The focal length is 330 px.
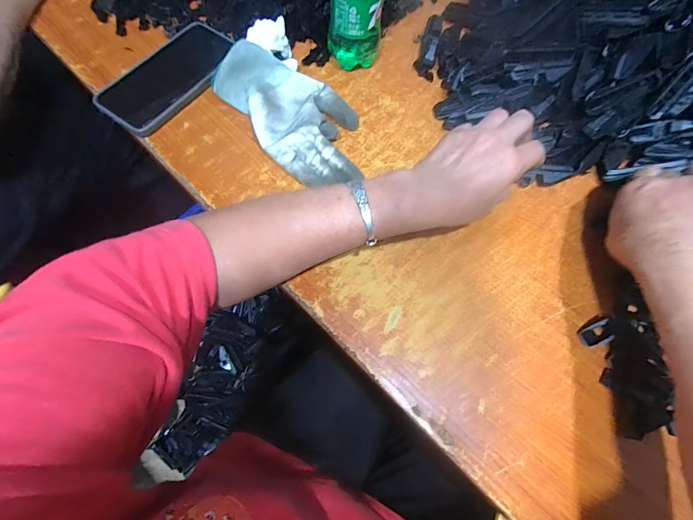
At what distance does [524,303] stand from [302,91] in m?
0.333

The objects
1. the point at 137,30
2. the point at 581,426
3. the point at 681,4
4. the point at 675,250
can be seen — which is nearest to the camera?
the point at 675,250

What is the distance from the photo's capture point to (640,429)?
275 mm

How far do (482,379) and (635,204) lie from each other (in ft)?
0.649

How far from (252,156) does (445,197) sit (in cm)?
21.7

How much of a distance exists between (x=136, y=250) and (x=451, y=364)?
10.33 inches

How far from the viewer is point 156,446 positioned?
0.756m

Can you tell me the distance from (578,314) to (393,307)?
7.08 inches

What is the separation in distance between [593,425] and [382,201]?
0.868 ft

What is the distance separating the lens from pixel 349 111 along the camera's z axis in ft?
1.244

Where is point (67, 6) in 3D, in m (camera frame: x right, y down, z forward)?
(-0.364, -0.331, 0.442)

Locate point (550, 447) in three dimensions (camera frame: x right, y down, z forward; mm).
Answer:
(172, 158, 275)

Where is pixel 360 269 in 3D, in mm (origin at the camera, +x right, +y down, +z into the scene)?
(14, 9, 326)

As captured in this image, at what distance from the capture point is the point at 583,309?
318mm

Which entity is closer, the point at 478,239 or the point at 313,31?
the point at 478,239

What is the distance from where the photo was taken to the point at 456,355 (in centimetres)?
29.9

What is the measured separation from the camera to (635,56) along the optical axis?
1.196 feet

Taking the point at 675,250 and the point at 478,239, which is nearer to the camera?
the point at 675,250

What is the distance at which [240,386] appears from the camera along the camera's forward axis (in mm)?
722

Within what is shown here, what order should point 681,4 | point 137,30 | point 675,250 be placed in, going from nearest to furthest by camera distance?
point 675,250 < point 681,4 < point 137,30

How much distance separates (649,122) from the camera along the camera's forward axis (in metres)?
0.371

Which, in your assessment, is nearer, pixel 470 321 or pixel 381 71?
pixel 470 321

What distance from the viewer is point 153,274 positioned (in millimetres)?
210
